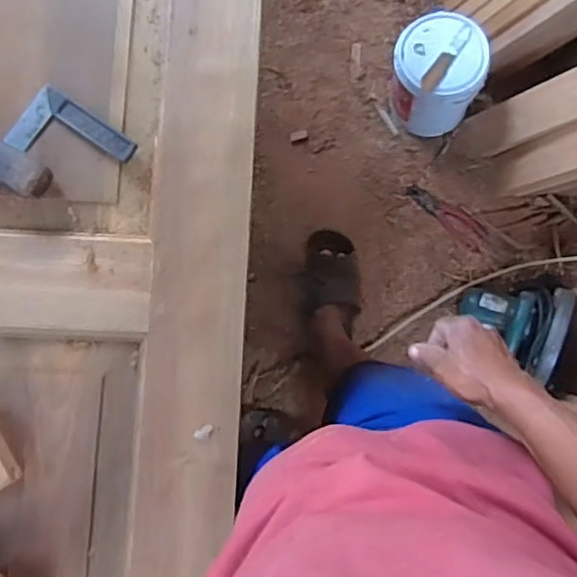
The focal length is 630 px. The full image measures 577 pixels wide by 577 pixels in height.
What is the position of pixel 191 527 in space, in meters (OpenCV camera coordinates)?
(-0.103, 0.251, 0.657)

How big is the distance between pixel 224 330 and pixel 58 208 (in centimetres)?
23.7

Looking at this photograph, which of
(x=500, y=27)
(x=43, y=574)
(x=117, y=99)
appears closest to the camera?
(x=43, y=574)

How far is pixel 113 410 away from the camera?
2.240ft

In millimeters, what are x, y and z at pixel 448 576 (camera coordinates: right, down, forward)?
(79, 142, 311)

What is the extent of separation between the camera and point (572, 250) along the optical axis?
1446 millimetres

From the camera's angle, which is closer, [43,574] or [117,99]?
[43,574]

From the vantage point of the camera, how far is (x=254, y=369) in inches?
54.16

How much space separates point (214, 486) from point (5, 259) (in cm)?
34.1

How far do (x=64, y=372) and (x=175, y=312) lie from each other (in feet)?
0.458

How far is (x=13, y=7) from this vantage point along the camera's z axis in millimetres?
733

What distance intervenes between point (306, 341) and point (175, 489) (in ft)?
2.402

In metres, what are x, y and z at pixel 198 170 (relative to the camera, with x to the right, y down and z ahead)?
(-0.102, -0.131, 0.707)

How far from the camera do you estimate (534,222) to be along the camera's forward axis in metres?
1.436

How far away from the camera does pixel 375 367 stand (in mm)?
929

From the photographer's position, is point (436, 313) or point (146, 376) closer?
point (146, 376)

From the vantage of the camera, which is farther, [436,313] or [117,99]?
[436,313]

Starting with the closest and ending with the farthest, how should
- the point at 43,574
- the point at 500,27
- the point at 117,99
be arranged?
the point at 43,574 → the point at 117,99 → the point at 500,27

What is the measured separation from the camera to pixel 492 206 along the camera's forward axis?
4.601ft

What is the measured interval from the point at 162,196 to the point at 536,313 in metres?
0.845

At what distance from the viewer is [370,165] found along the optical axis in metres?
1.416

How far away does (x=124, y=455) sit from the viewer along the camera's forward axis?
0.679 metres

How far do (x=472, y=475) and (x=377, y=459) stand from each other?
6.9 cm
